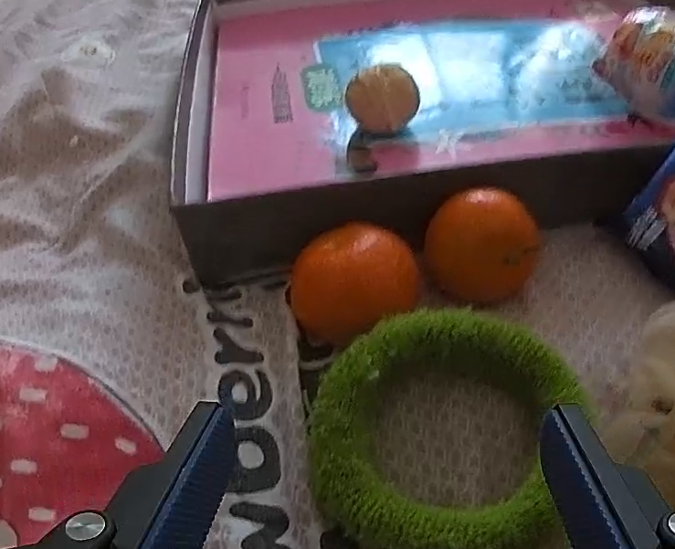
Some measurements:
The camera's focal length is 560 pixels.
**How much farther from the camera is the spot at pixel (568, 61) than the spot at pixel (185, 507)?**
195 millimeters

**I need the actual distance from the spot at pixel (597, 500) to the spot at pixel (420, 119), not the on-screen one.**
204 millimeters

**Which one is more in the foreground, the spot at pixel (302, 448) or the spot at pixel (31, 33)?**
the spot at pixel (302, 448)

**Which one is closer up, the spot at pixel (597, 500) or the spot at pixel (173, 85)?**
the spot at pixel (597, 500)

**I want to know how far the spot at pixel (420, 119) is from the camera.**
251 millimeters

